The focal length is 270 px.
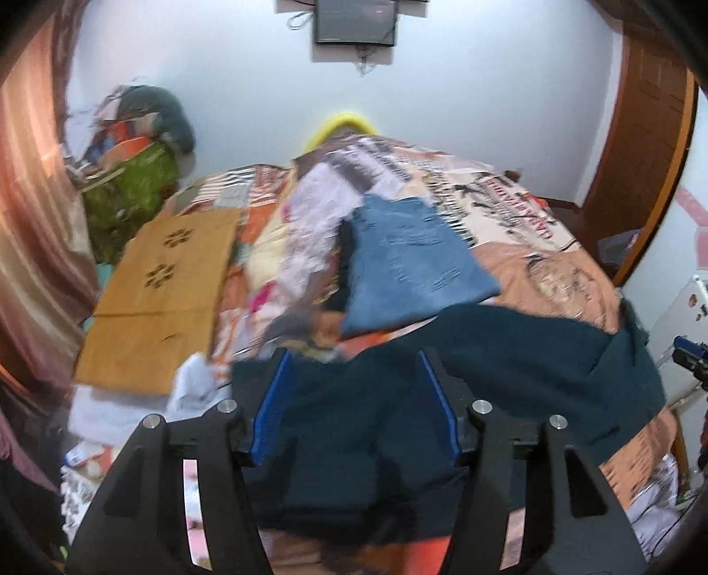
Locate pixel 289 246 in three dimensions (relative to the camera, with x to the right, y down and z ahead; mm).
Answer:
(-133, -79, 533)

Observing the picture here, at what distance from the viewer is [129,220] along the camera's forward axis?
1.01m

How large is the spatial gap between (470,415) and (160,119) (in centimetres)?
159.1

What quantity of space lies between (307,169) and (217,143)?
97.9cm

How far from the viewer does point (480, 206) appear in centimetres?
60.4

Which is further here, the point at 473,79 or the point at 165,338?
the point at 473,79

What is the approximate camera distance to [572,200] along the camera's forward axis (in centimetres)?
184.7

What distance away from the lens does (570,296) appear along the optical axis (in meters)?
0.39

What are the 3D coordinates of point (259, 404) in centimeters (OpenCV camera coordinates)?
(-3.0, 3.8, 7.7)

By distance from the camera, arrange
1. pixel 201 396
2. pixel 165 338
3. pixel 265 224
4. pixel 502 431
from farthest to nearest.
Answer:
pixel 265 224, pixel 165 338, pixel 201 396, pixel 502 431

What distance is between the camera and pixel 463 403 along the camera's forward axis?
0.08m

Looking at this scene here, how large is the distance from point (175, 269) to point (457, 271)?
56.9 centimetres

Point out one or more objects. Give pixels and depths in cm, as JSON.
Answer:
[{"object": "brown cardboard sheet", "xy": [164, 297], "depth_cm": 44.9}, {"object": "patterned bedspread", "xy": [562, 274], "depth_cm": 41.2}, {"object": "dark teal pants", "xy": [509, 354], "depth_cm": 25.6}]

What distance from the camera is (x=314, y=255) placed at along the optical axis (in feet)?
1.73

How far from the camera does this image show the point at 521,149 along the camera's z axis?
1.50 m

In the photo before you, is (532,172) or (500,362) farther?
(532,172)

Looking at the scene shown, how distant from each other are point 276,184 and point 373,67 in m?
0.91

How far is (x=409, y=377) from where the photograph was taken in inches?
10.17
